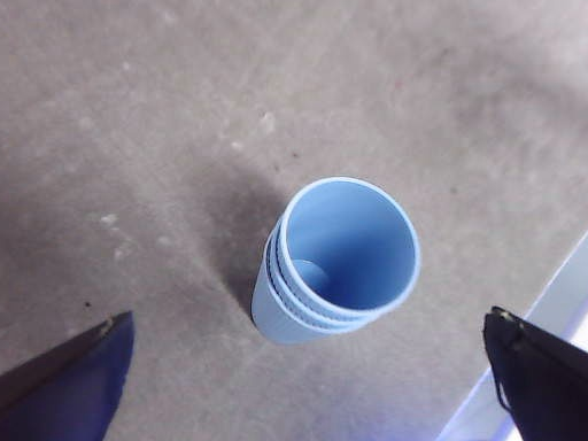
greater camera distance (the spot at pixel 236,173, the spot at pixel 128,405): the spot at pixel 236,173
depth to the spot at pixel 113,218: 16.3 inches
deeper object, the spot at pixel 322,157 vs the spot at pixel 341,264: the spot at pixel 322,157
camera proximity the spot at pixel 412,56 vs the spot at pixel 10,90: the spot at pixel 10,90
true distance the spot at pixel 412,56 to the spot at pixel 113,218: 14.6 inches
